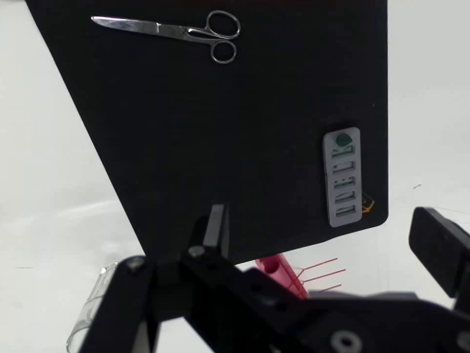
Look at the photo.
Between the black mat at 238,122 and the grey slotted strip at 343,176, the distance is 16.6 centimetres.
The distance from the camera to the grey slotted strip at 343,176 comes out to 46.8 centimetres.
The grey slotted strip at 343,176 is approximately 5.3 centimetres in width.
The distance from the camera to the scissors at 169,31 is 36.2 centimetres.
